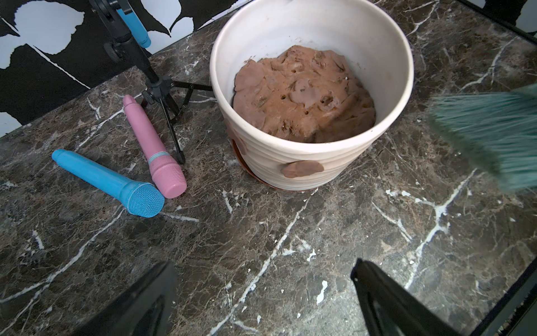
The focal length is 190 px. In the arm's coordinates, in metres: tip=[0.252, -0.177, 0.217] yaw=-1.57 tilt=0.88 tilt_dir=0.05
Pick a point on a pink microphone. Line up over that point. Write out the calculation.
Pink microphone: at (165, 168)
Spot straight below the gripper: (272, 257)
Gap right in the image ~ -0.165 m
Gap up in the image ~ 0.119 m
Image right, in the arm's axes = (cos(yaw), sin(yaw)) = (cos(-1.57), sin(-1.57)) = (0.001, -1.000)
Image up, in the arm's axes = (-sin(yaw), cos(yaw)) = (1.000, 0.001)
Move = gap right * image right + gap up * image up = -0.165 * (0.001, -1.000) + 0.119 * (1.000, 0.001) = (0.119, 0.165) m
Target = tip + move = (0.252, -0.177) + (0.119, 0.165) = (0.371, -0.012) m
Distance to move = sqrt(0.119**2 + 0.165**2) = 0.203 m
Lined up to begin with (within 0.02 m)? 0.203 >= 0.02, so no
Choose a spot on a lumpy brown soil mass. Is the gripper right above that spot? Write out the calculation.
Lumpy brown soil mass: at (301, 96)
Spot straight below the gripper: (272, 257)
Gap right in the image ~ 0.043 m
Gap up in the image ~ 0.177 m
Image right, in the arm's axes = (cos(yaw), sin(yaw)) = (cos(-1.57), sin(-1.57)) = (0.001, -1.000)
Image up, in the arm's axes = (-sin(yaw), cos(yaw)) = (1.000, 0.001)
Move = gap right * image right + gap up * image up = 0.043 * (0.001, -1.000) + 0.177 * (1.000, 0.001) = (0.177, -0.043) m
Target = tip + move = (0.252, -0.177) + (0.177, -0.043) = (0.429, -0.220) m
Distance to move = sqrt(0.177**2 + (-0.043)**2) = 0.182 m
Lined up (within 0.02 m)? 0.182 >= 0.02, so no
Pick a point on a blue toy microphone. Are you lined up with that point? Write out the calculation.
Blue toy microphone: at (140, 197)
Spot straight below the gripper: (272, 257)
Gap right in the image ~ -0.195 m
Gap up in the image ~ 0.077 m
Image right, in the arm's axes = (cos(yaw), sin(yaw)) = (cos(-1.57), sin(-1.57)) = (0.001, -1.000)
Image up, in the arm's axes = (-sin(yaw), cos(yaw)) = (1.000, 0.001)
Move = gap right * image right + gap up * image up = -0.195 * (0.001, -1.000) + 0.077 * (1.000, 0.001) = (0.077, 0.195) m
Target = tip + move = (0.252, -0.177) + (0.077, 0.195) = (0.329, 0.018) m
Distance to move = sqrt(0.077**2 + 0.195**2) = 0.210 m
Lined up (within 0.02 m)? 0.210 >= 0.02, so no
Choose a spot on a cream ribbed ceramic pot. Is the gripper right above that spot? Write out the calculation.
Cream ribbed ceramic pot: at (349, 27)
Spot straight below the gripper: (272, 257)
Gap right in the image ~ 0.104 m
Gap up in the image ~ 0.246 m
Image right, in the arm's axes = (cos(yaw), sin(yaw)) = (cos(-1.57), sin(-1.57)) = (0.001, -1.000)
Image up, in the arm's axes = (-sin(yaw), cos(yaw)) = (1.000, 0.001)
Move = gap right * image right + gap up * image up = 0.104 * (0.001, -1.000) + 0.246 * (1.000, 0.001) = (0.246, -0.104) m
Target = tip + move = (0.252, -0.177) + (0.246, -0.104) = (0.498, -0.281) m
Distance to move = sqrt(0.246**2 + (-0.104)**2) = 0.267 m
Lined up (within 0.02 m)? 0.267 >= 0.02, so no
